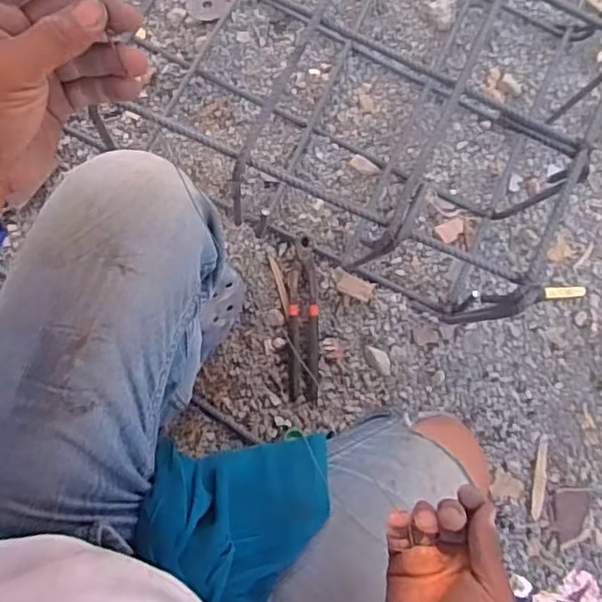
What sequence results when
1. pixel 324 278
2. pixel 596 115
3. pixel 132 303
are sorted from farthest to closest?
1. pixel 596 115
2. pixel 324 278
3. pixel 132 303

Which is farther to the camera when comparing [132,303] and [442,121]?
[442,121]

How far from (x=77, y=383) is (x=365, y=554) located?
11.60 inches

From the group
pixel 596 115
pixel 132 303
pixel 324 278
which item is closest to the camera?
pixel 132 303

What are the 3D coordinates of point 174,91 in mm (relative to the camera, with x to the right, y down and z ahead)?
(-191, -319, 875)

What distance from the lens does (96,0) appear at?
292mm

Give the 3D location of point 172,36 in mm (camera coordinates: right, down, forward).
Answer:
(-199, -413, 892)

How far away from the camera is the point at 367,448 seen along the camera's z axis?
63.2cm

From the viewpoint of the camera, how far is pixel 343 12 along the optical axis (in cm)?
92.8

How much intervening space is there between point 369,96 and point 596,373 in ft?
1.715

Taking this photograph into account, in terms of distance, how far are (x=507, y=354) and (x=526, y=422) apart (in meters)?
0.095

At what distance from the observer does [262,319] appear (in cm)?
85.5

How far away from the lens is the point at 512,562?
86.1 cm

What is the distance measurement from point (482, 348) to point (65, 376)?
635 millimetres

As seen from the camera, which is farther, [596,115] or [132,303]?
[596,115]

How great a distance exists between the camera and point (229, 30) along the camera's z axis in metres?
0.893

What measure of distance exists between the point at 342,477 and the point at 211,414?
0.911 ft

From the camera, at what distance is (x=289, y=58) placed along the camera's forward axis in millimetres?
905

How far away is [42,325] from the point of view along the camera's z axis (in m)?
0.402

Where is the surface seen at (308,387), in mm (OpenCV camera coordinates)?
(8, 111, 852)

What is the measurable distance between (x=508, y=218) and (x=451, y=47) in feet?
0.928

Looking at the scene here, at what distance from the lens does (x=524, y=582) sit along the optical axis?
85.7 cm
